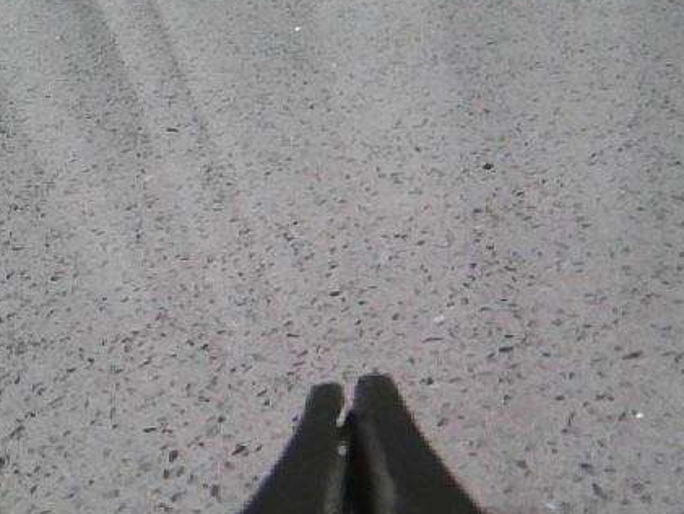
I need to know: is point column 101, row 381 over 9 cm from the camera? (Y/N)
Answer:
Y
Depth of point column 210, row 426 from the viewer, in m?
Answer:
approximately 0.187 m
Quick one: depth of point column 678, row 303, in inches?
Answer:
approximately 7.7 in
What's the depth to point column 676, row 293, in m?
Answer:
approximately 0.198 m
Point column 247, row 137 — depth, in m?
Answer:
approximately 0.296 m
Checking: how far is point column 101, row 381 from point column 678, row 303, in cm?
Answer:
approximately 14.4 cm
